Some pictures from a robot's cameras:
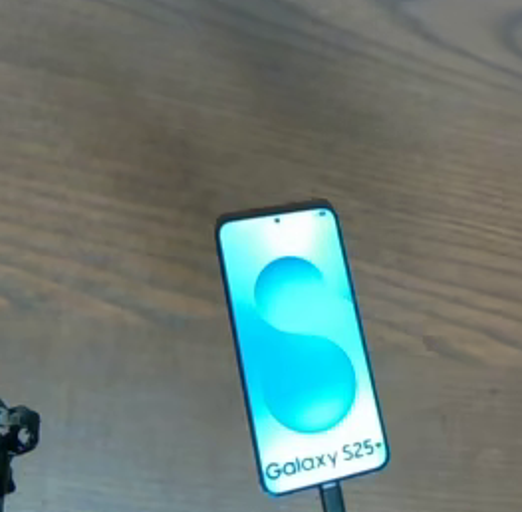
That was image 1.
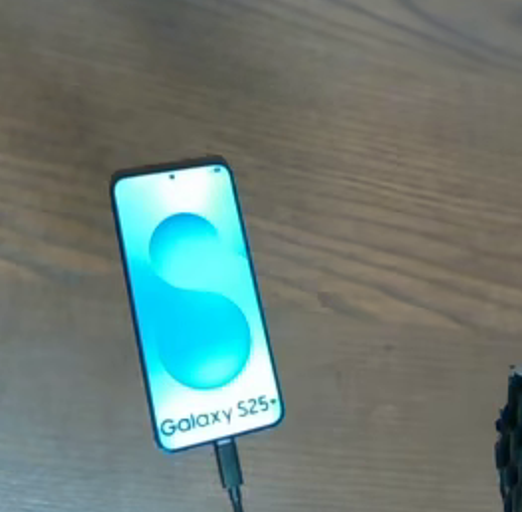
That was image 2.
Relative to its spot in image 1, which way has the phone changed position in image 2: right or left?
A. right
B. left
B.
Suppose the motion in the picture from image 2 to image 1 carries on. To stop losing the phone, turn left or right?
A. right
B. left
A.
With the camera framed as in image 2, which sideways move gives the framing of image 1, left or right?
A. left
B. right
A.
